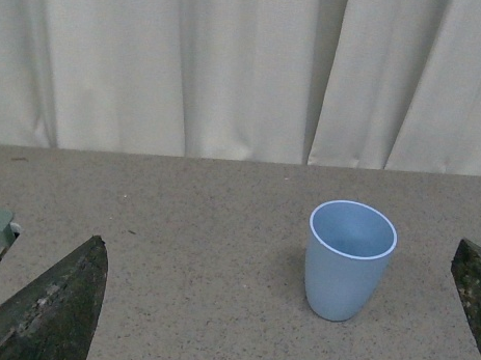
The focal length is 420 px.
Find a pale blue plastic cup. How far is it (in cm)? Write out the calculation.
Position in the image: (353, 238)
Endpoints: (343, 319), (356, 202)
Size in pixels = √((356 - 343)² + (319 - 202)²) = 118 px
Actual size ≈ 11.7 cm
Distance = focal length · actual size / size in pixels = 420 · 11.7 / 118 = 41.6 cm
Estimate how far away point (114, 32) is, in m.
0.566
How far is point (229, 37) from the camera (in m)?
0.569
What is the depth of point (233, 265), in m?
0.474
